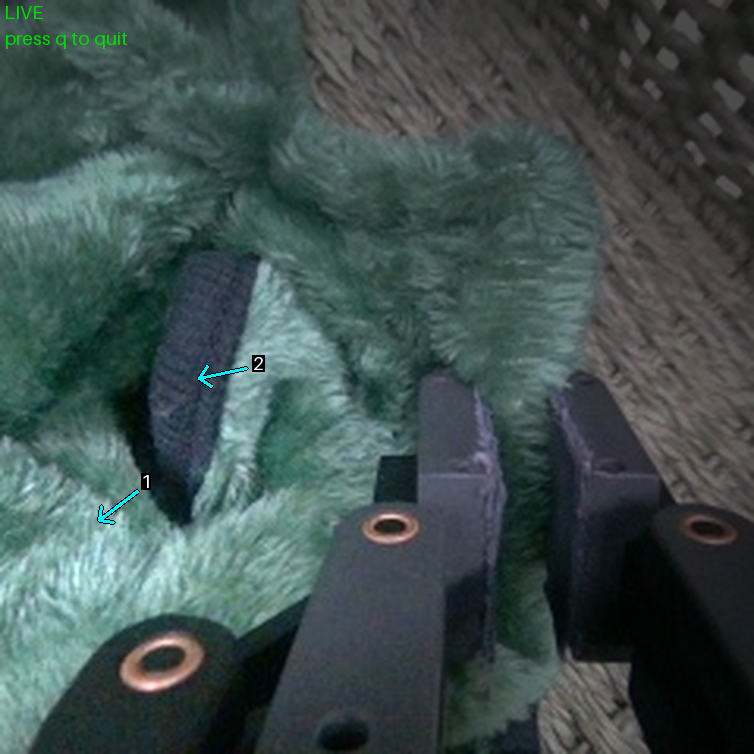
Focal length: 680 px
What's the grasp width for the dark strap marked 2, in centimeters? 1.2 centimeters
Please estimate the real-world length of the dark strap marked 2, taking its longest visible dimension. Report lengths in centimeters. 4.3 centimeters
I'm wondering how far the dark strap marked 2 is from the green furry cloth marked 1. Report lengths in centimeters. 2.6 centimeters
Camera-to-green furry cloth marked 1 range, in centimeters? 9.9 centimeters
